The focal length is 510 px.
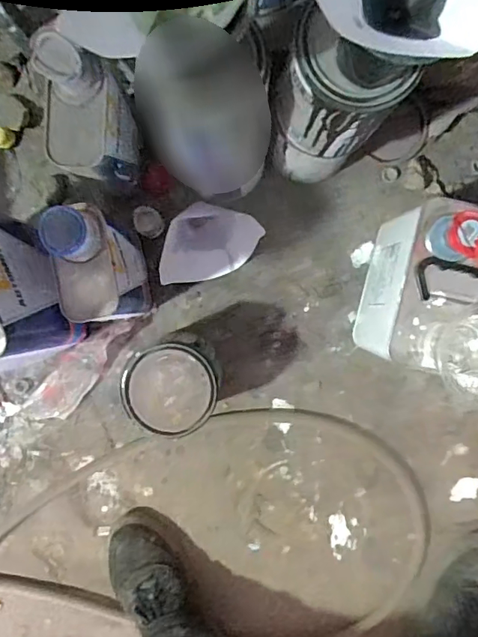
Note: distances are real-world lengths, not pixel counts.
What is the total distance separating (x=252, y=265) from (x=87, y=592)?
19.96 inches

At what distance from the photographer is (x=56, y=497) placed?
0.702m

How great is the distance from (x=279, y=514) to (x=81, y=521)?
27.5cm

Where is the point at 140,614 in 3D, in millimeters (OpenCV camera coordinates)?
(-124, 371, 635)

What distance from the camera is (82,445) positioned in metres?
0.704

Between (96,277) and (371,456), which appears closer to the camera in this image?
(96,277)

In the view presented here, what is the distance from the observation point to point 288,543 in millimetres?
707

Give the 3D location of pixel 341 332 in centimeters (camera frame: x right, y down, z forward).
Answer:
(13.8, 1.9, 68.3)

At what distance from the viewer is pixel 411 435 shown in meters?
0.700

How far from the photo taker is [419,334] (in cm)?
52.2

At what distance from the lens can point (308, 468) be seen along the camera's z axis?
0.690 metres

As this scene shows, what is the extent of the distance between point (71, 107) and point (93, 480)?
1.580ft

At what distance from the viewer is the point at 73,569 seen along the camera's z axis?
0.692 m

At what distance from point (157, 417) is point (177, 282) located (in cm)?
19.5

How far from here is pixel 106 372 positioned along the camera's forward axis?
27.01 inches

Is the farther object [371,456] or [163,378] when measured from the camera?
[371,456]

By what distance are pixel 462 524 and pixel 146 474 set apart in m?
0.442

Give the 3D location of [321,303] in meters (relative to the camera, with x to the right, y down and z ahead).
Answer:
(0.110, -0.020, 0.681)

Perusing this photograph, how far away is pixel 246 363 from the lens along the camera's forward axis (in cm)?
69.2

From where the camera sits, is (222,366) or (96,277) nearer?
(96,277)

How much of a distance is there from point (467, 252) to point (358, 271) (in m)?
0.207
